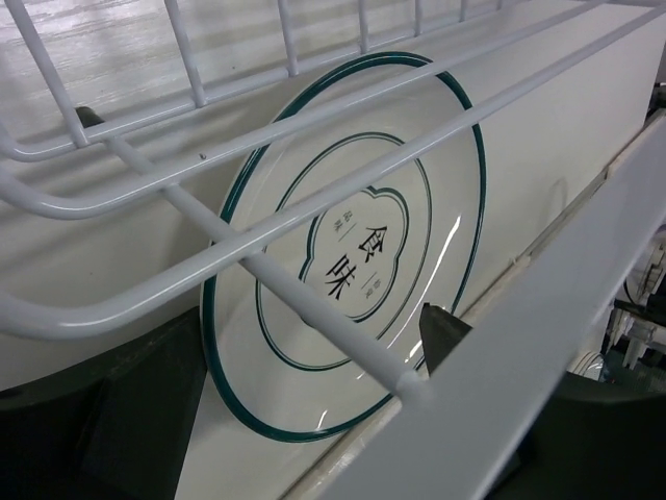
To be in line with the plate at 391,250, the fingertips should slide 4 centimetres to the right.
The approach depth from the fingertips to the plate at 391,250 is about 6 centimetres.
